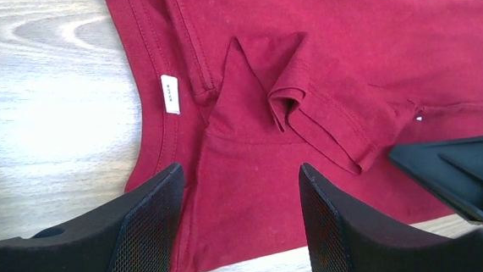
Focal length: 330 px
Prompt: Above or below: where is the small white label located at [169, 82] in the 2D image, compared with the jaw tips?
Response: above

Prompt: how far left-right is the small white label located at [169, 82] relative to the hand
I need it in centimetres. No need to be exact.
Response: 5 centimetres left

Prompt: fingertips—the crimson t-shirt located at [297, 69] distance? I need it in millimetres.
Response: 123 millimetres

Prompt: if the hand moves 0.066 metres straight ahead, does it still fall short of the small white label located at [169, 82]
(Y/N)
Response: Y

